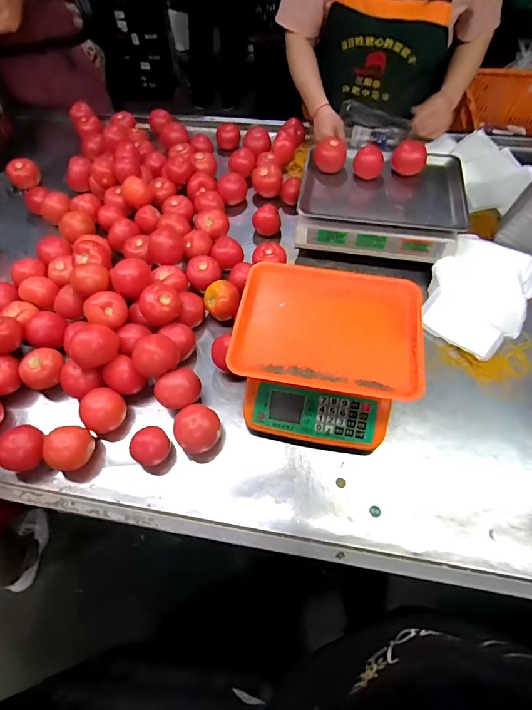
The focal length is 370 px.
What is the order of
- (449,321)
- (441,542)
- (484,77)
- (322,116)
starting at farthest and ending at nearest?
1. (484,77)
2. (322,116)
3. (449,321)
4. (441,542)

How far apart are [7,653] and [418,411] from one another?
1439 millimetres

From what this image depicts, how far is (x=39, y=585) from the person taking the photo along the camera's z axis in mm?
1277

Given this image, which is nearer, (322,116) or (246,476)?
(246,476)

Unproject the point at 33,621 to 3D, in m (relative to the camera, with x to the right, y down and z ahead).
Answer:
(-0.764, 0.876, 1.232)

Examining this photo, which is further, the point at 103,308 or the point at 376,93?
the point at 376,93

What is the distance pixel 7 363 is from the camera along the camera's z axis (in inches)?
26.51

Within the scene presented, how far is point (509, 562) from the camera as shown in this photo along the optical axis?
54.0 centimetres

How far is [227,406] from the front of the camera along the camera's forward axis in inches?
27.28

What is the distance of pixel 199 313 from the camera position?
2.459ft

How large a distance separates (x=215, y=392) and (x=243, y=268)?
0.854 ft

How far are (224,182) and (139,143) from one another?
32.5cm

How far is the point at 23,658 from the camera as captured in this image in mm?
1177

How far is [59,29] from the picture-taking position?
1.123 meters

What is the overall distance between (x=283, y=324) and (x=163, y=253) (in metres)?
0.331

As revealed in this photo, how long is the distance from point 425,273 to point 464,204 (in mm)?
161

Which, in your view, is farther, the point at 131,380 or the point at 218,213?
the point at 218,213

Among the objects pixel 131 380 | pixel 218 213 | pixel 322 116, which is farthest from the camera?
pixel 322 116

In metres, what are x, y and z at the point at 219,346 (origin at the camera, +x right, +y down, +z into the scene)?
(-0.085, -0.016, 0.690)

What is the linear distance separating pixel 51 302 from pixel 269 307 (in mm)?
458

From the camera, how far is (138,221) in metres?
0.863

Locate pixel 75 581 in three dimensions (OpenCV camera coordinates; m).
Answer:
(-0.656, 0.779, 1.291)

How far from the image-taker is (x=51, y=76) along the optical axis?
46.08 inches
